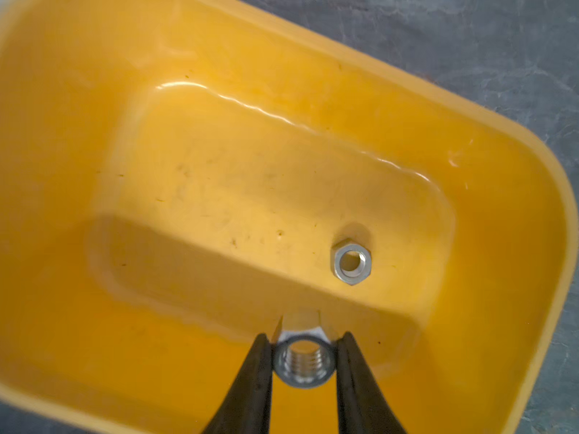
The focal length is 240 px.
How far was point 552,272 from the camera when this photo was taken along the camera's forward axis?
0.336 feet

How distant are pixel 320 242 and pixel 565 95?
19.5cm

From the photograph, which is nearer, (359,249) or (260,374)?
(260,374)

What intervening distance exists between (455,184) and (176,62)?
0.181 meters

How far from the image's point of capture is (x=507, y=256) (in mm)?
124

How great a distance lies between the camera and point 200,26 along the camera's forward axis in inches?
4.28

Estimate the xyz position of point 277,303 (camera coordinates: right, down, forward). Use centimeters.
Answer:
(-0.8, 5.3, 16.1)

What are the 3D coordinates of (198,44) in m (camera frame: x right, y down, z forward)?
(-0.045, -0.081, 0.123)

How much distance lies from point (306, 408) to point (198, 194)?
0.433 feet

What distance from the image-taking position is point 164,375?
129 millimetres

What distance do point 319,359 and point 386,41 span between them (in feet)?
0.576

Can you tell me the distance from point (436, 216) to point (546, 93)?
11.1 centimetres

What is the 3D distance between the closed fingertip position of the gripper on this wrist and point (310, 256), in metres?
0.067

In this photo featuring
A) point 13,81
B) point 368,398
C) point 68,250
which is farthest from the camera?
point 68,250

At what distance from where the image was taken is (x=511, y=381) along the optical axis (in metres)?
0.107

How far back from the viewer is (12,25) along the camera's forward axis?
9.2 centimetres

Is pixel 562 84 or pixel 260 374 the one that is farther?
pixel 562 84

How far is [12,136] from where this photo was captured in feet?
0.346

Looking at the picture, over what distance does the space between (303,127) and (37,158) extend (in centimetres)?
13.4

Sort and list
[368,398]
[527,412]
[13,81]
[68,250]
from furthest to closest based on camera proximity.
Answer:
[527,412] → [68,250] → [13,81] → [368,398]

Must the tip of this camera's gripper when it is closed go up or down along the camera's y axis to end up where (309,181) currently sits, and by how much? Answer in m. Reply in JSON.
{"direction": "up", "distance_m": 0.070}

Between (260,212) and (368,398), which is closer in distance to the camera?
(368,398)

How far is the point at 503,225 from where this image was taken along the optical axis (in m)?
0.126

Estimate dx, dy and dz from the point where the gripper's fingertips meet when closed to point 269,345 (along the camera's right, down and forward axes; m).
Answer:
(-0.012, -0.005, -0.006)

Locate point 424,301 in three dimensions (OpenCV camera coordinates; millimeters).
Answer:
(92, 53, 162)

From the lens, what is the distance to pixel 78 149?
0.135m

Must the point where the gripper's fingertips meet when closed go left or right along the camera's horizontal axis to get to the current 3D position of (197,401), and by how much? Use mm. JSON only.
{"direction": "left", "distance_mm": 50}
